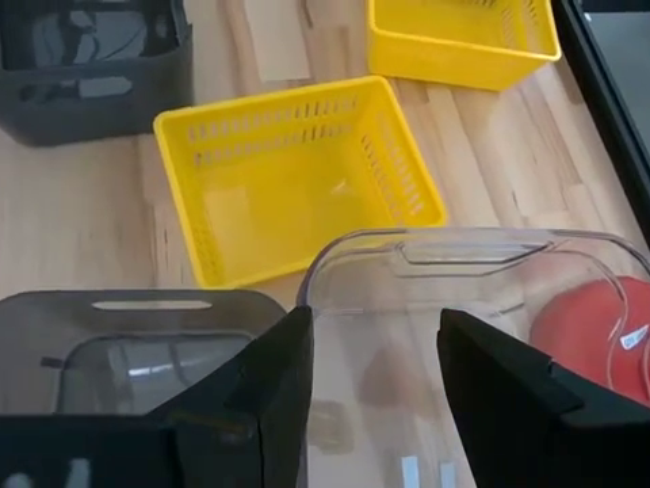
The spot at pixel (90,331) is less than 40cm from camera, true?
Yep
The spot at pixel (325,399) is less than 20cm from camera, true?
Nope
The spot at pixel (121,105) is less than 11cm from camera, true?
Nope
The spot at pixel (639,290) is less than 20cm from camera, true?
Nope
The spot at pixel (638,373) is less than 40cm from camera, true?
Yep
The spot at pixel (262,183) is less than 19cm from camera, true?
Nope
